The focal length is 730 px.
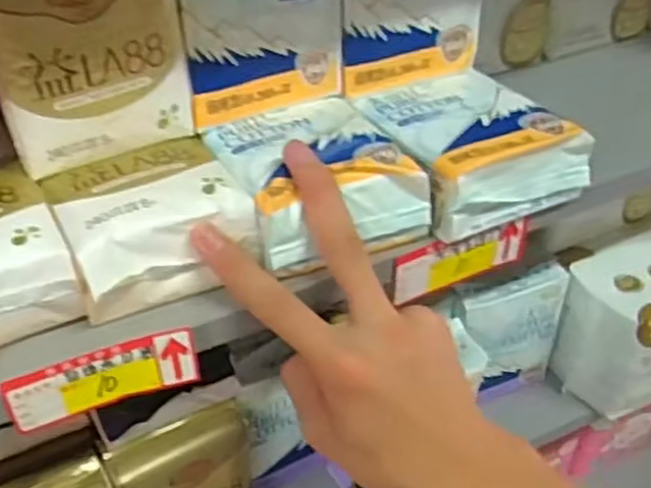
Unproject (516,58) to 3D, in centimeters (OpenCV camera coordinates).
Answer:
(14.3, -13.8, 58.2)

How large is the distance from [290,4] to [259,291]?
160mm

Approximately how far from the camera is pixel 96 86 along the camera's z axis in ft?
1.16

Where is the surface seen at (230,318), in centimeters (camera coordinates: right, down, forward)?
(-4.7, 3.7, 35.2)

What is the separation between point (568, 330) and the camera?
60.3cm

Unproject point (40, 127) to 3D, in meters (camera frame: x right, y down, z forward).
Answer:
(-0.140, -0.056, 0.354)

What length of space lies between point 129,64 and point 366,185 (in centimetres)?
13.0

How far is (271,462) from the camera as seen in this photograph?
1.703 ft

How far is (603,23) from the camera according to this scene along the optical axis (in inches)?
23.70

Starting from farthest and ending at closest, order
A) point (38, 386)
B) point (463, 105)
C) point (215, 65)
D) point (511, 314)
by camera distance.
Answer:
point (511, 314), point (463, 105), point (215, 65), point (38, 386)

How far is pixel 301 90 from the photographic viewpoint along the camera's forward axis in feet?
1.41

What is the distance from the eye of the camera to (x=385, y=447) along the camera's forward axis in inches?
13.82

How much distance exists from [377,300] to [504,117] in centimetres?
14.0

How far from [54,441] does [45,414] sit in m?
0.12

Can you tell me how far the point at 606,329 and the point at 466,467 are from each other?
0.811ft

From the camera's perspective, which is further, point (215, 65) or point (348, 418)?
point (215, 65)

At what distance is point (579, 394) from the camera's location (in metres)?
0.61

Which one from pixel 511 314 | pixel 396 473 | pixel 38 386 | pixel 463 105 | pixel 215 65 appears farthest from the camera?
pixel 511 314

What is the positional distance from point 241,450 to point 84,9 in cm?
28.5

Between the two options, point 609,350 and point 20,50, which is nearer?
point 20,50

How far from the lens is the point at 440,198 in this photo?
1.301 ft

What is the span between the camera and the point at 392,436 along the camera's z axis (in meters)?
0.35

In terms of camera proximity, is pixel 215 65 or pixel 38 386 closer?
pixel 38 386
